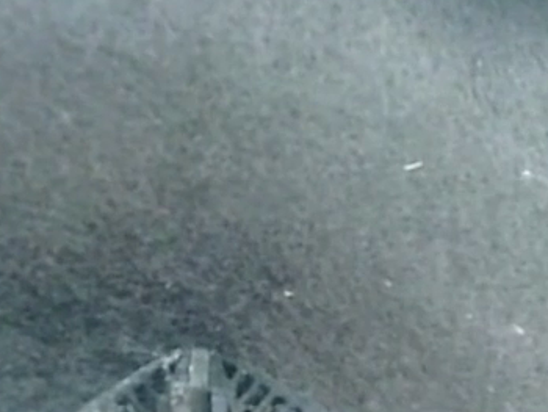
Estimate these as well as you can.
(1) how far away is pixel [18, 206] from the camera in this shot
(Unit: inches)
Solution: 4.7 in.
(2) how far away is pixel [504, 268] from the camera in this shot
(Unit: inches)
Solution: 5.5 in.
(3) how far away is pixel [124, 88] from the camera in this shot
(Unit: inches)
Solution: 5.0 in.
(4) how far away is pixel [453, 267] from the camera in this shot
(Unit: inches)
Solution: 5.4 in.
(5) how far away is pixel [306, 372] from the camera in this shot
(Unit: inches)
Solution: 5.1 in.
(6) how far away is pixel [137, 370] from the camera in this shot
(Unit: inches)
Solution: 4.8 in.
